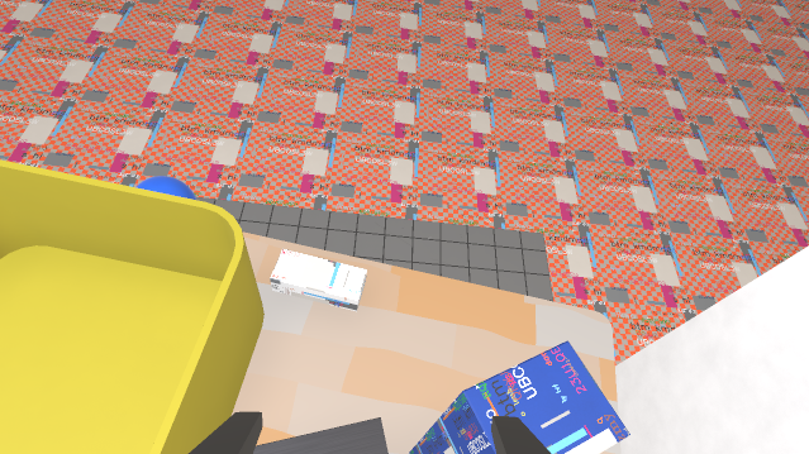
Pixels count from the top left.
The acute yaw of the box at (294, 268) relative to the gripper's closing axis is 11 deg.
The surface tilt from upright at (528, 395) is 90 deg.
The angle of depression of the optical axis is 55 deg.
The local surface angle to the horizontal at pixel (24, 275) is 0 deg.
